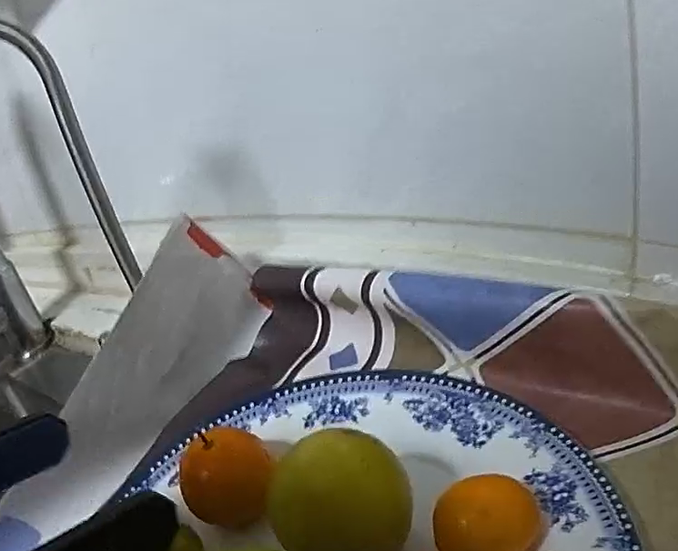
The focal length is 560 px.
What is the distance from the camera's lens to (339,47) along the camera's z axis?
0.26 metres

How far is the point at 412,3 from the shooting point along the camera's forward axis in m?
0.22

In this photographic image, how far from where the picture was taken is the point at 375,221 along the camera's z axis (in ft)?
0.98

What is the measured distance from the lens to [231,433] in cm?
21.2

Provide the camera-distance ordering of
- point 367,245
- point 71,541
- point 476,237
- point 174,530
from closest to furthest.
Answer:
point 71,541
point 174,530
point 476,237
point 367,245

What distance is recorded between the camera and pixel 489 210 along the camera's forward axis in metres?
0.25

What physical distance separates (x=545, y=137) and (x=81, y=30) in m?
0.33

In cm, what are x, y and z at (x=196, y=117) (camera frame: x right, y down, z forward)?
(-9.1, -10.2, 33.7)

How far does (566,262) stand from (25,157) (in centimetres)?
52.2

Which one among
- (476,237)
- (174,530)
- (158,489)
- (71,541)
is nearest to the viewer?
(71,541)

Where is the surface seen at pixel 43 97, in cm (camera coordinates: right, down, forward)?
(-26.4, -17.1, 43.4)

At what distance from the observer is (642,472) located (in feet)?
0.59

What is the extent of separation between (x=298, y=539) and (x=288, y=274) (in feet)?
0.55

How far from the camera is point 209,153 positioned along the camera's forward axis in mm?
346

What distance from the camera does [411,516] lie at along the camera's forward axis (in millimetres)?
188

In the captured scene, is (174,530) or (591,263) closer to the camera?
(174,530)

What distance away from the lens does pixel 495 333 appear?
0.783 ft

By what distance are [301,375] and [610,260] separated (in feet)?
0.53

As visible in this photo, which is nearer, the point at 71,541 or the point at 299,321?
the point at 71,541

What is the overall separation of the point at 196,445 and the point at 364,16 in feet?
0.65

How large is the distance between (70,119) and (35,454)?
15.9 cm

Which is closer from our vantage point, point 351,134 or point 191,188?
point 351,134

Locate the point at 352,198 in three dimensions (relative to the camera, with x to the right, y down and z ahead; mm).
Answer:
(6, -41, 299)
